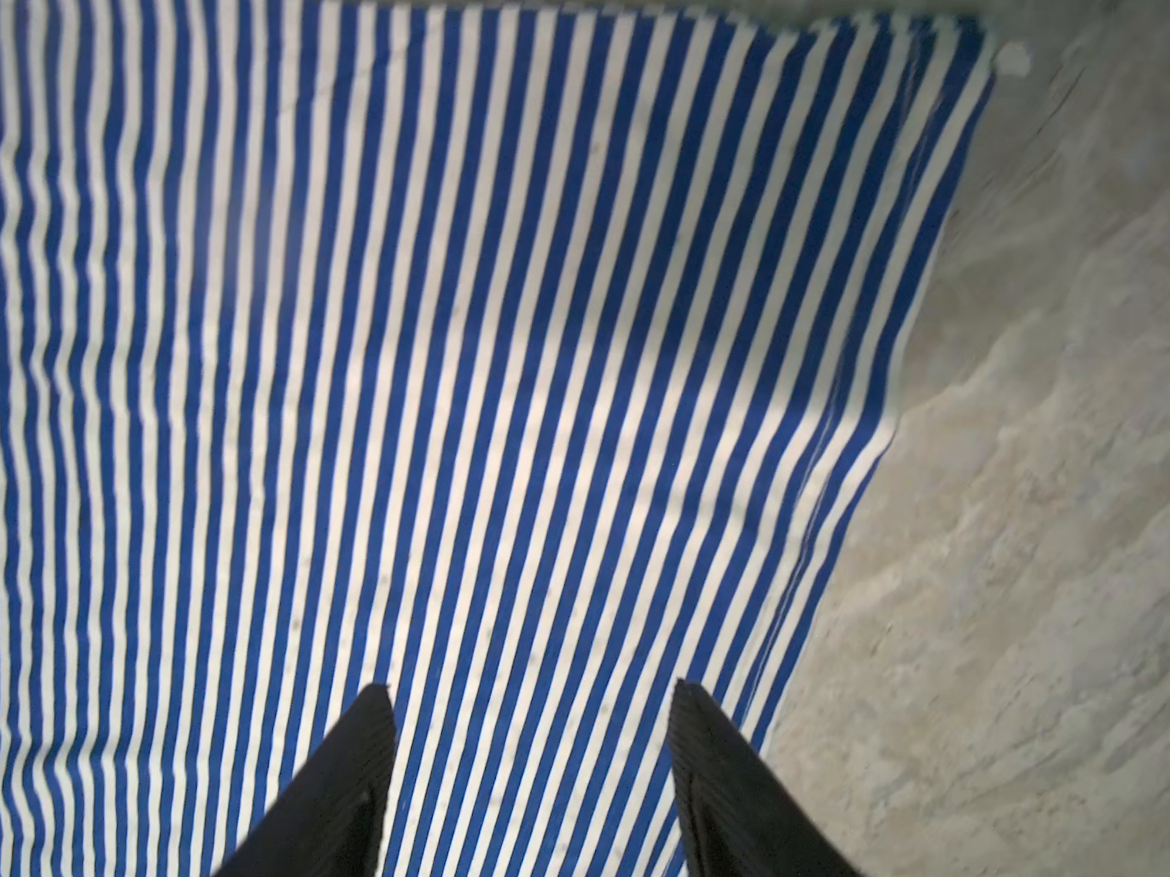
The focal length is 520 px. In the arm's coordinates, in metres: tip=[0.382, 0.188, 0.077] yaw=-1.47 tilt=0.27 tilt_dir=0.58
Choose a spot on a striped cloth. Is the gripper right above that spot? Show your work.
Striped cloth: at (331, 344)
Spot straight below the gripper: (548, 534)
Error right in the image ≈ -0.066 m
Error up in the image ≈ 0.055 m
Image right, in the arm's axes = (cos(yaw), sin(yaw)) = (cos(-1.47), sin(-1.47)) = (0.101, -0.995)
Image up, in the arm's axes = (-sin(yaw), cos(yaw)) = (0.995, 0.101)
Move = error right × image right + error up × image up = -0.066 × (0.101, -0.995) + 0.055 × (0.995, 0.101) = (0.048, 0.071) m
Target = tip + move = (0.382, 0.188) + (0.048, 0.071) = (0.430, 0.259) m
Distance to move = √(0.048² + 0.071²) = 0.086 m
Lined up (within 0.02 m)? 0.086 ≥ 0.02, so no
